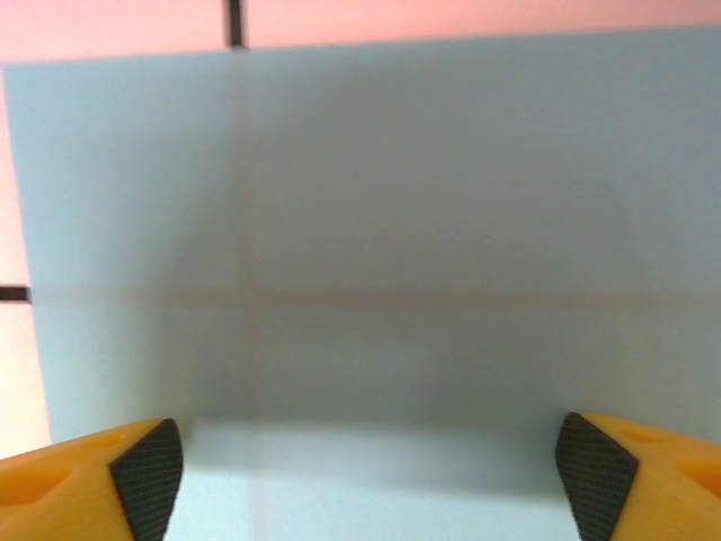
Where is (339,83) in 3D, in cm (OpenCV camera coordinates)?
(-0.4, -3.8, 8.8)

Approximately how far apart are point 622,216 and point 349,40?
6.4 centimetres

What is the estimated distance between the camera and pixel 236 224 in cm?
9.4

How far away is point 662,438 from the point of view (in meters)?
0.075

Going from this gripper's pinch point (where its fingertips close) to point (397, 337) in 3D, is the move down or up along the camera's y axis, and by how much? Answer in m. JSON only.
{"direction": "up", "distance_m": 0.021}

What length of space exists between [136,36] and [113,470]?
8.3 cm

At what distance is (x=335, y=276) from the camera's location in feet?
0.309

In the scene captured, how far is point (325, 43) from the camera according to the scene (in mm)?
87

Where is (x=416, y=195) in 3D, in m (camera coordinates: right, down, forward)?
(0.011, -0.016, 0.090)

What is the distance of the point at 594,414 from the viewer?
85 millimetres

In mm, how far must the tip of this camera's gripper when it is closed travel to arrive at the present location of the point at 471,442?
23

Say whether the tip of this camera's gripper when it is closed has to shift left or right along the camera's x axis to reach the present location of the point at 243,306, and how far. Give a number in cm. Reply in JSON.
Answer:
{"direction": "left", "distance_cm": 2.7}

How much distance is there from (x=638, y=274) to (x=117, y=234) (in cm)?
11.0

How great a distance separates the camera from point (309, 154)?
0.298ft

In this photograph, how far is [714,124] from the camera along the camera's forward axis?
83 millimetres

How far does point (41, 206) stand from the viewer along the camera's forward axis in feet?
0.321

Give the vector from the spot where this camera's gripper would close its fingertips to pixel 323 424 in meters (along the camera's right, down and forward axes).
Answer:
(-0.010, -0.001, 0.006)

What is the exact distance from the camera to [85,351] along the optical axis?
0.336 feet

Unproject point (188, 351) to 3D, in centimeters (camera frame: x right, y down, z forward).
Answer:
(-3.9, 1.7, 10.0)

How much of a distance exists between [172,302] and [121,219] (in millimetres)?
21

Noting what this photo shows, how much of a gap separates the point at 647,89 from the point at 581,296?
4.1 centimetres

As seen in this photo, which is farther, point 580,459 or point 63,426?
point 63,426

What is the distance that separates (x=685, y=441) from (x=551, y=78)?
2.71 inches
